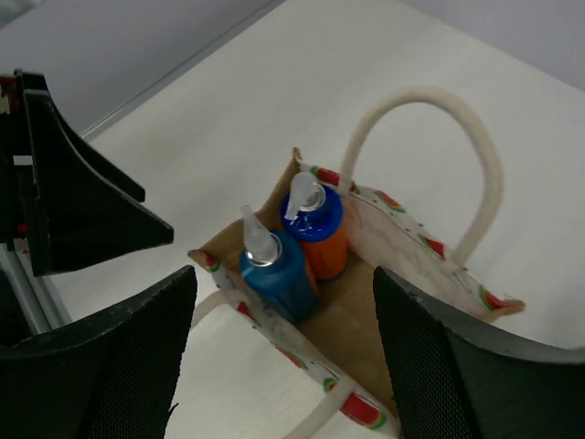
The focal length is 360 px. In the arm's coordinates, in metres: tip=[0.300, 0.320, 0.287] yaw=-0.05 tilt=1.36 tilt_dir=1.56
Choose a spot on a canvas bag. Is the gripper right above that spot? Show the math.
Canvas bag: at (335, 345)
Spot straight below the gripper: (323, 355)
Gap right in the picture ≈ 0.013 m
Gap up in the picture ≈ 0.011 m
Picture right, in the arm's axes = (cos(yaw), sin(yaw)) = (cos(-0.05), sin(-0.05)) = (0.999, -0.050)
Picture up, in the arm's axes = (-sin(yaw), cos(yaw)) = (0.050, 0.999)
Move = gap right × picture right + gap up × picture up = 0.013 × (0.999, -0.050) + 0.011 × (0.050, 0.999) = (0.014, 0.010) m
Target = tip + move = (0.300, 0.320) + (0.014, 0.010) = (0.314, 0.330) m
Length of the move = √(0.014² + 0.010²) = 0.017 m
Lined up (within 0.02 m)? 0.017 < 0.02, so yes
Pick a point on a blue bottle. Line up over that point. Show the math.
Blue bottle: at (275, 269)
Spot straight below the gripper: (323, 355)
Gap right in the picture ≈ -0.027 m
Gap up in the picture ≈ 0.048 m
Picture right, in the arm's axes = (cos(yaw), sin(yaw)) = (cos(-0.05), sin(-0.05)) = (0.999, -0.050)
Picture up, in the arm's axes = (-sin(yaw), cos(yaw)) = (0.050, 0.999)
Move = gap right × picture right + gap up × picture up = -0.027 × (0.999, -0.050) + 0.048 × (0.050, 0.999) = (-0.025, 0.049) m
Target = tip + move = (0.300, 0.320) + (-0.025, 0.049) = (0.275, 0.369) m
Length of the move = √((-0.025)² + 0.049²) = 0.055 m
Lined up to begin with (within 0.02 m)? 0.055 ≥ 0.02, so no
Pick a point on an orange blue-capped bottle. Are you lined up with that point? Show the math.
Orange blue-capped bottle: at (312, 210)
Spot straight below the gripper: (323, 355)
Gap right in the picture ≈ 0.004 m
Gap up in the picture ≈ 0.091 m
Picture right, in the arm's axes = (cos(yaw), sin(yaw)) = (cos(-0.05), sin(-0.05)) = (0.999, -0.050)
Picture up, in the arm's axes = (-sin(yaw), cos(yaw)) = (0.050, 0.999)
Move = gap right × picture right + gap up × picture up = 0.004 × (0.999, -0.050) + 0.091 × (0.050, 0.999) = (0.009, 0.091) m
Target = tip + move = (0.300, 0.320) + (0.009, 0.091) = (0.309, 0.411) m
Length of the move = √(0.009² + 0.091²) = 0.091 m
Lined up (within 0.02 m)? 0.091 ≥ 0.02, so no
